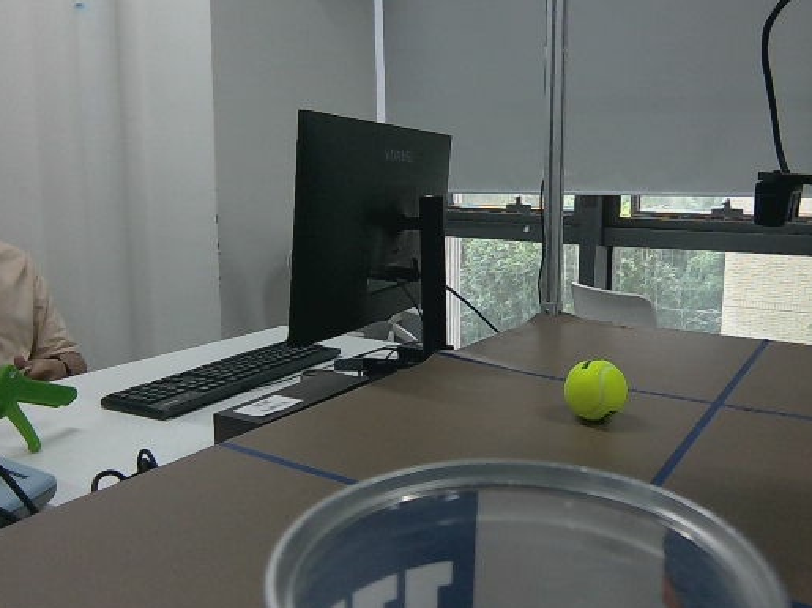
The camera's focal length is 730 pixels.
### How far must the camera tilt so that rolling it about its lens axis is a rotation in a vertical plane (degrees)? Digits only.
11

